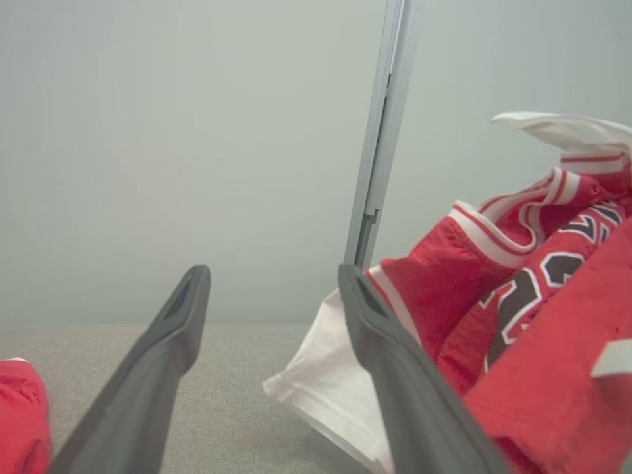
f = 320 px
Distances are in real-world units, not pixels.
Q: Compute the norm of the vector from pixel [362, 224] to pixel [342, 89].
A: 29 cm.
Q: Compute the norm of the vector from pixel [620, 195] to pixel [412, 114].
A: 52 cm.
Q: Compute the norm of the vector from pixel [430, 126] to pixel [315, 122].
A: 26 cm.
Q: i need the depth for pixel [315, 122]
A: 65 cm.
